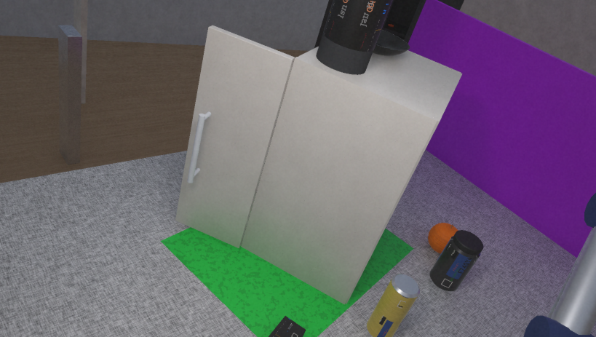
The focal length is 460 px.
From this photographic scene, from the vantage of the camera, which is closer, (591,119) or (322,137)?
(322,137)

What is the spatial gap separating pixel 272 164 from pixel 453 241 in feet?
1.436

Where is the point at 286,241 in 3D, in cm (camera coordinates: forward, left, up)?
(89.9, 2.3, -14.3)

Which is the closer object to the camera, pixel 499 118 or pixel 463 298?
pixel 463 298

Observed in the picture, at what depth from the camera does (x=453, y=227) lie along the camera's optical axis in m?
1.107

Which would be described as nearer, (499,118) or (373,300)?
(373,300)

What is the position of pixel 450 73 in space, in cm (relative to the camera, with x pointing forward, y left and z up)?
(90.2, -30.1, 18.7)

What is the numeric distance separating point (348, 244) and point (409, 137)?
0.243 meters

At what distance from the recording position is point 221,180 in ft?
2.878

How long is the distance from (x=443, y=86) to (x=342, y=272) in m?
0.391

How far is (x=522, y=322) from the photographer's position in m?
1.005

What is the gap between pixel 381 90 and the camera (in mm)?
720

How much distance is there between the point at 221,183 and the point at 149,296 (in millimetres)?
238

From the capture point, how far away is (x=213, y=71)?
0.774 meters

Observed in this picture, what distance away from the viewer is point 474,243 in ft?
3.177

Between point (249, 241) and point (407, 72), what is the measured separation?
1.492ft

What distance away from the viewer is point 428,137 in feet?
2.289

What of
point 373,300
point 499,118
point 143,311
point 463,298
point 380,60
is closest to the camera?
point 143,311

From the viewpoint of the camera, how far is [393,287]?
79.5 cm

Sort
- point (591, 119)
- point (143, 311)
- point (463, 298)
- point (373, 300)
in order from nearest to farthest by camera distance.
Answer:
point (143, 311) → point (373, 300) → point (463, 298) → point (591, 119)

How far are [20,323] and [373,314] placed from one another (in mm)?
583

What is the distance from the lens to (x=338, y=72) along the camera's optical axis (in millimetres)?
733

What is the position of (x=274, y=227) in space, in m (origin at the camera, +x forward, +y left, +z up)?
(0.897, 0.046, -0.115)
